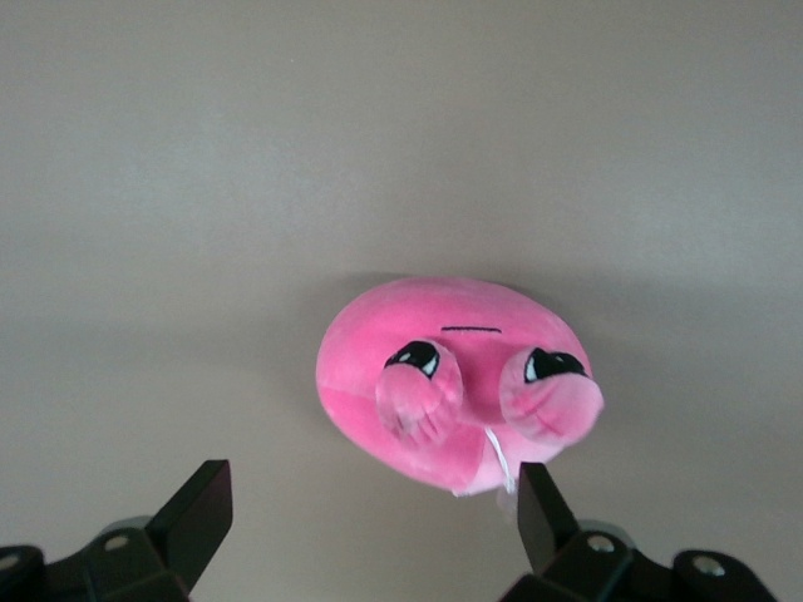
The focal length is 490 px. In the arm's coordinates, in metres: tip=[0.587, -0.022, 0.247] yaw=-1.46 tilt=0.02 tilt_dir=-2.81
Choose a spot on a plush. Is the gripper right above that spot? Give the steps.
Plush: at (456, 379)
Going straight down, the gripper lands at: (383, 421)
Error right in the image ~ 0.036 m
Error up in the image ~ 0.017 m
Image right, in the arm's axes = (cos(yaw), sin(yaw)) = (cos(-1.46), sin(-1.46)) = (0.111, -0.994)
Image up, in the arm's axes = (-sin(yaw), cos(yaw)) = (0.994, 0.111)
Move = error right * image right + error up * image up = 0.036 * (0.111, -0.994) + 0.017 * (0.994, 0.111) = (0.021, -0.034) m
Target = tip + move = (0.587, -0.022) + (0.021, -0.034) = (0.608, -0.056) m
Length of the move = sqrt(0.021**2 + (-0.034)**2) = 0.040 m
Lined up (within 0.02 m)? 0.040 >= 0.02, so no
